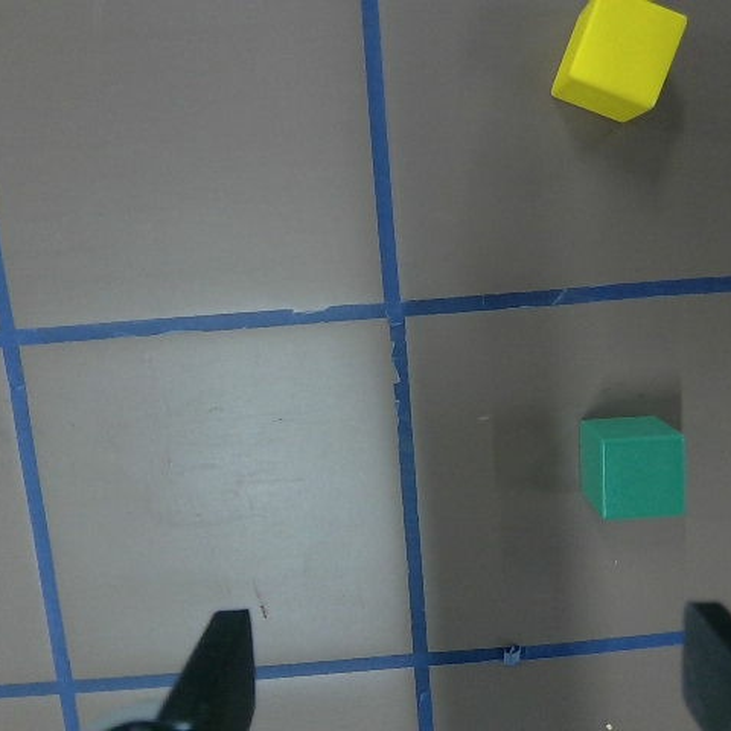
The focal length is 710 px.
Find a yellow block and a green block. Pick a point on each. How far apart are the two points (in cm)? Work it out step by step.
Yellow block: pixel (622, 49), depth: about 37.2 cm
Green block: pixel (632, 456), depth: about 41.0 cm
Difference across the image: about 22.0 cm
Depth difference = 41.0 - 37.2 = 3.8 cm
Distance = sqrt(difference across the image^2 + depth difference^2) = sqrt(22.0^2 + 3.8^2) = 22.3 cm
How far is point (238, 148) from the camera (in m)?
0.422
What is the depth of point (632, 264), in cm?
44.0
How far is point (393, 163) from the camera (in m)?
0.426
